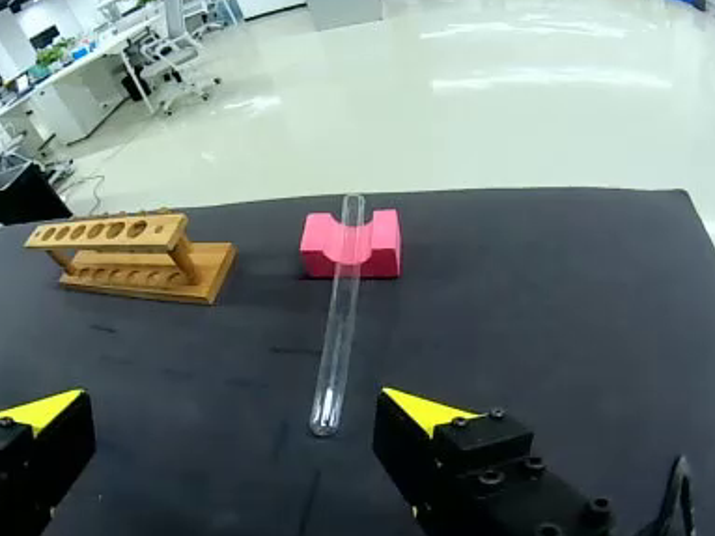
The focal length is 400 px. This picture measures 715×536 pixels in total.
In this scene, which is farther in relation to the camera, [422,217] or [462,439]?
[422,217]

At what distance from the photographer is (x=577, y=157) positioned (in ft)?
5.28

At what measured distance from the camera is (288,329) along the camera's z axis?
1.034 feet

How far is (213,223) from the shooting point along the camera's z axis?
423mm

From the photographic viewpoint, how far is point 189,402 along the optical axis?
0.28 meters

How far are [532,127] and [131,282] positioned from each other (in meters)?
1.98

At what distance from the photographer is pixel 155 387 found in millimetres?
292

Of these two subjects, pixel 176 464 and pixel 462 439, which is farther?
pixel 176 464

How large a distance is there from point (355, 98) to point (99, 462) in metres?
2.36

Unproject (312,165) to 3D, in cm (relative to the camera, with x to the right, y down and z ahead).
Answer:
(-20.8, -50.4, 189.2)

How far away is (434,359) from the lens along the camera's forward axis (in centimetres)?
28.0

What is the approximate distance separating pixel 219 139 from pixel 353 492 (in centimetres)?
241.0

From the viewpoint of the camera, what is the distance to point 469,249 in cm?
33.9

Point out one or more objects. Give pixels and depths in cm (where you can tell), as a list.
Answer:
- pink foam-like block [381,249]: 30.8 cm
- wooden test tube rack [133,253]

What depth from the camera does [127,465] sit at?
244 millimetres

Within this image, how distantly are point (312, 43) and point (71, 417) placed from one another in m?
3.69

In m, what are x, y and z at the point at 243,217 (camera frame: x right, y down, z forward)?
(-0.124, -0.056, 0.419)

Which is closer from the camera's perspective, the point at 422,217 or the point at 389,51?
the point at 422,217
